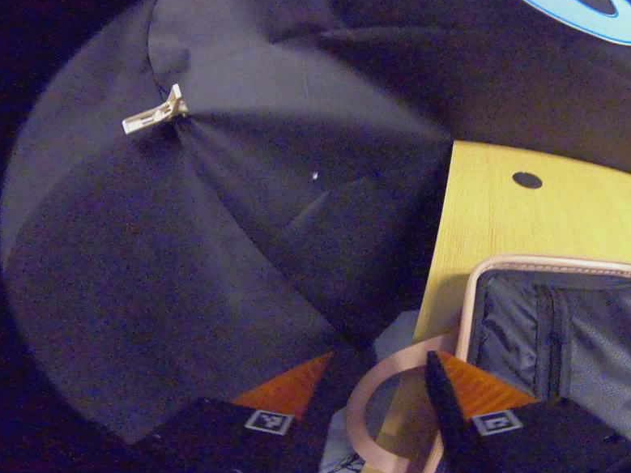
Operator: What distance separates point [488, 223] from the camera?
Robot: 30.4 cm
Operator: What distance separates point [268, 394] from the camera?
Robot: 9.6 cm
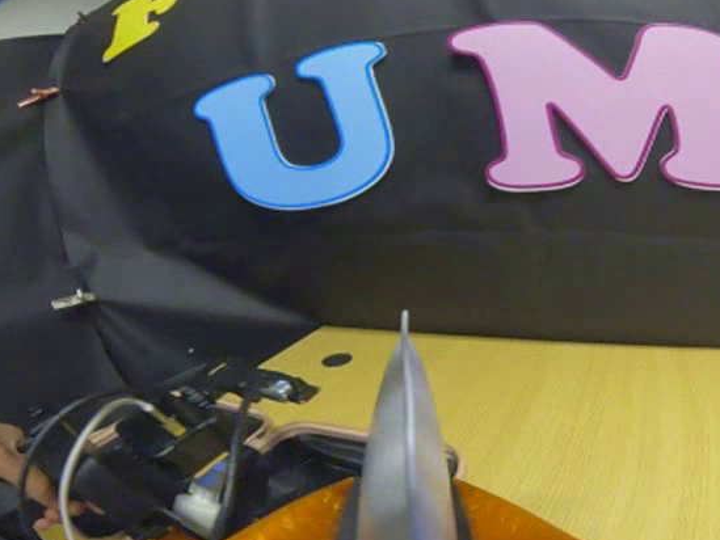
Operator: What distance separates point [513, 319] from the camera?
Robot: 61.7 cm
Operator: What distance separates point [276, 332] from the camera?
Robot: 79.9 cm
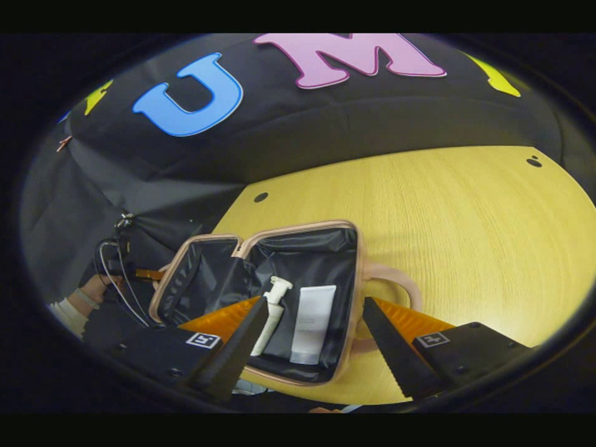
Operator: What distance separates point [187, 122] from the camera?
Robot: 40.6 cm
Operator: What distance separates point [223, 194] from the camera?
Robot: 68.6 cm
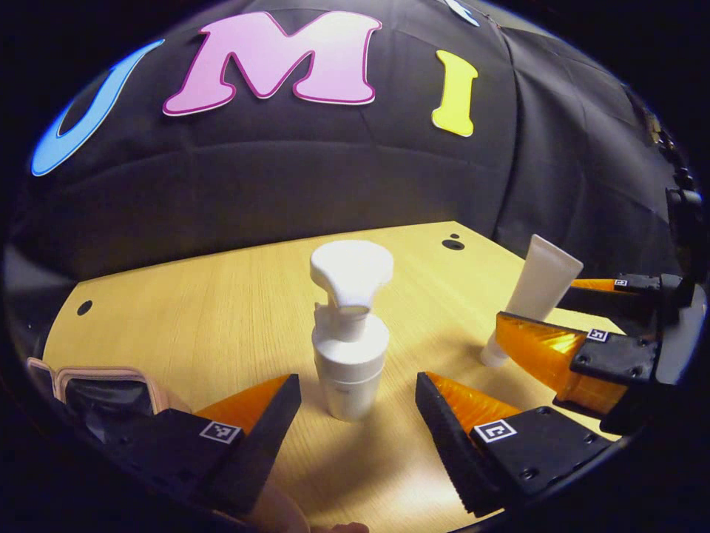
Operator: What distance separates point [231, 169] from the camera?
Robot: 33.5 cm
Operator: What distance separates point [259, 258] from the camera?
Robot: 42.4 cm
